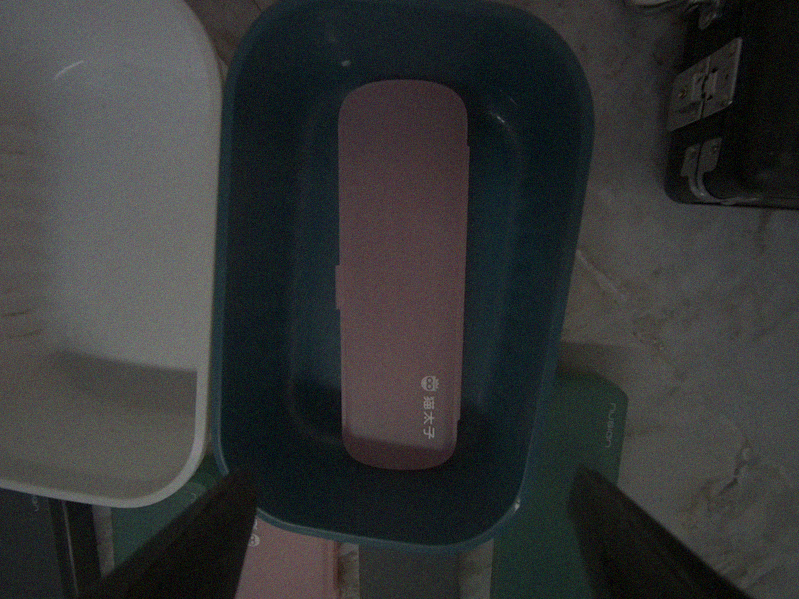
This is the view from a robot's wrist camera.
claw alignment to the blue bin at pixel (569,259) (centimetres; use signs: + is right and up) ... [+7, +3]
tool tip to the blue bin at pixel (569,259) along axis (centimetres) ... 8
